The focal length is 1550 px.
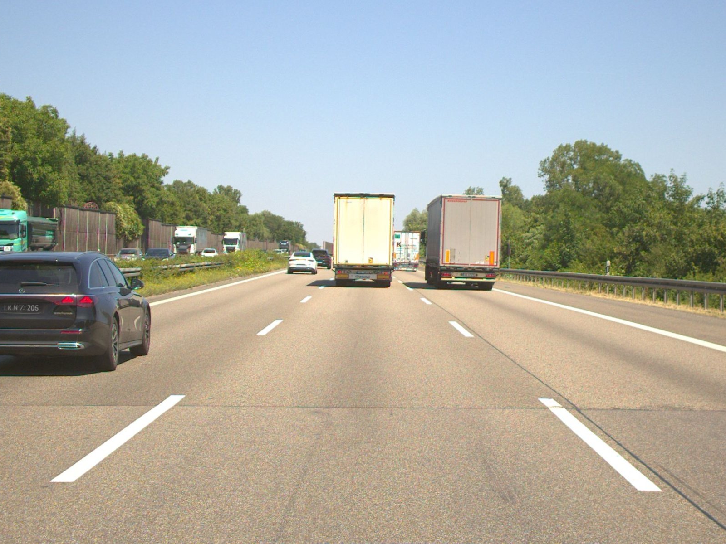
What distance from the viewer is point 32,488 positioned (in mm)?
9753

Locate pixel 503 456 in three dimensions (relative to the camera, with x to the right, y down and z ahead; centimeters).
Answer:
(104, 136, 1149)

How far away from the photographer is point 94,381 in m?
17.2

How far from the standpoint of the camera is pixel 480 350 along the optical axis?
23.0 meters

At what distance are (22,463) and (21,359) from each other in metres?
5.63

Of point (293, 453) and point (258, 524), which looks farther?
point (293, 453)

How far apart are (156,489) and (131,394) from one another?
20.3 feet

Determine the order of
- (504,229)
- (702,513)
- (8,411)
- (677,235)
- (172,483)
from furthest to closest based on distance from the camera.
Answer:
(677,235)
(504,229)
(8,411)
(172,483)
(702,513)

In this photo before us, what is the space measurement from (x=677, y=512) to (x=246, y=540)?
2.68 meters

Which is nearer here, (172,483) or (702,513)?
(702,513)

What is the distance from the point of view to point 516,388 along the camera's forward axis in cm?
1677

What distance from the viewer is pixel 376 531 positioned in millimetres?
8550

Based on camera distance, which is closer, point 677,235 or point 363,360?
point 363,360

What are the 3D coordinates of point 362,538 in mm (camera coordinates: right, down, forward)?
(-1, 1421, 8332)

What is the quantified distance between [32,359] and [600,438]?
6.55m

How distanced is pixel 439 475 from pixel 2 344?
6986 mm

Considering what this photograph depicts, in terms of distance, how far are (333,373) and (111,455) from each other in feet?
25.0

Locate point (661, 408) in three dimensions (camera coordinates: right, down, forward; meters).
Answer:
(2.91, 1.32, 15.11)

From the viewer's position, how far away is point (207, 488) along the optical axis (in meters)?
9.99

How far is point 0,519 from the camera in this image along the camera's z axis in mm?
8663

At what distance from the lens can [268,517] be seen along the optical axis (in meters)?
8.80

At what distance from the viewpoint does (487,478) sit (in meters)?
10.4

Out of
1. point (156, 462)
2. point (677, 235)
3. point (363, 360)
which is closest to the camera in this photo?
point (156, 462)
